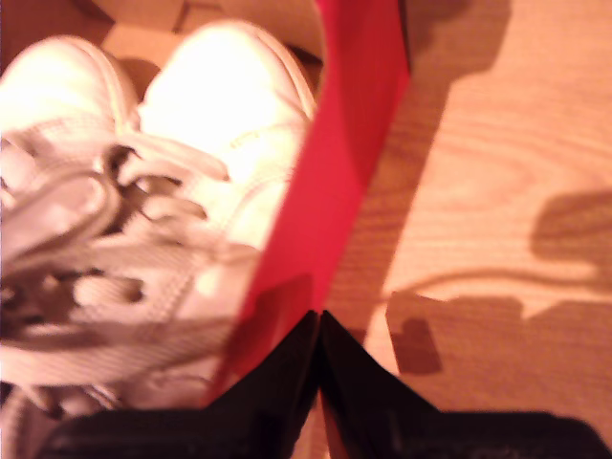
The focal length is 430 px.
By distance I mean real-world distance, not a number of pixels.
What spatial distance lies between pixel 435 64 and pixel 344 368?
16.2cm

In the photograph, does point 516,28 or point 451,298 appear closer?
point 451,298

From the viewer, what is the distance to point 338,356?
0.10 m

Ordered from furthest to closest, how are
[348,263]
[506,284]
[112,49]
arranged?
[112,49], [348,263], [506,284]

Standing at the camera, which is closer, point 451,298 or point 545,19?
point 451,298

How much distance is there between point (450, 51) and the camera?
205mm

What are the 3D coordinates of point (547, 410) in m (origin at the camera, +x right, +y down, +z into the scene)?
(0.084, 0.065, 0.155)

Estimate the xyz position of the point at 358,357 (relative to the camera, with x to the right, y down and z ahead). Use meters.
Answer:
(0.011, 0.029, 0.100)

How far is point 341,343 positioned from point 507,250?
3.92 inches

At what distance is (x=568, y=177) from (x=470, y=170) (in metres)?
0.04

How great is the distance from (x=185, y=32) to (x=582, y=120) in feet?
0.68

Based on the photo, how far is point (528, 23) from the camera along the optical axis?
0.20 meters

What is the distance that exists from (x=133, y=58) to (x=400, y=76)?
0.16 metres

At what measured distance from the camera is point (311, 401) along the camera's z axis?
0.11 metres

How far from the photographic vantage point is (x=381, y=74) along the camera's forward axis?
0.17 meters

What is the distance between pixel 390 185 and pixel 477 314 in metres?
0.07

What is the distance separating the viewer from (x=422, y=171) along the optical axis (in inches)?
7.59

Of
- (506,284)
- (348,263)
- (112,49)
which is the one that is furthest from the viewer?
(112,49)

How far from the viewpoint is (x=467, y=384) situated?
6.50 inches

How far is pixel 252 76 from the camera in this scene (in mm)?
173

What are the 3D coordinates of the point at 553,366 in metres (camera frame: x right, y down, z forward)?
(0.087, 0.050, 0.159)

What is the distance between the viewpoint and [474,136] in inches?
7.49
